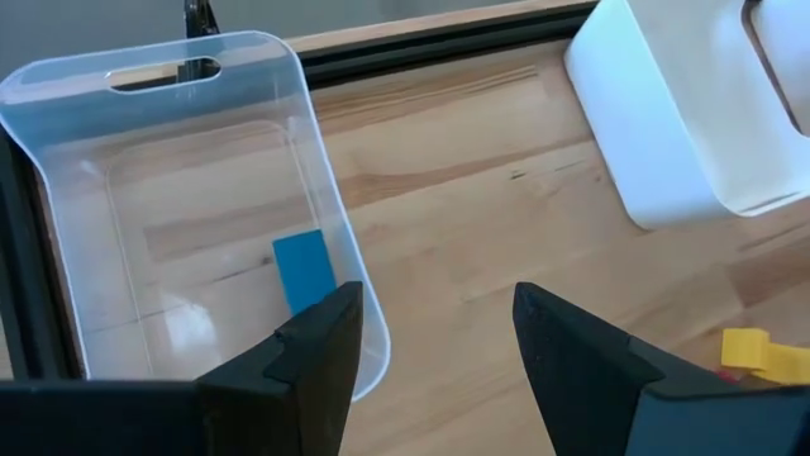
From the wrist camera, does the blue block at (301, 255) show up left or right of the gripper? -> Left.
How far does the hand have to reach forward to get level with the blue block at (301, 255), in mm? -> 129 mm.
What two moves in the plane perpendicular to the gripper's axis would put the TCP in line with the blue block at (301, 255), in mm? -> Left 74 mm, then down 42 mm.
